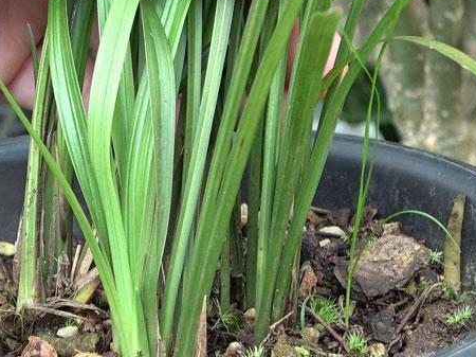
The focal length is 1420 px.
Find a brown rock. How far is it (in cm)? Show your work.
Position in the image: (388, 264)
Opposite edges: (357, 285), (420, 244)
Span in pixels = √((420 - 357)² + (285 - 244)²) = 75 px
Physical span ≈ 2.2 cm
Distance from the camera = focal length · physical span / span in pixels = 1420 · 2.2 / 75 = 41.7 cm
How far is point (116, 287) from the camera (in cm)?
36.4
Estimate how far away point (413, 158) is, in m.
0.44
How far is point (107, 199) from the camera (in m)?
0.36
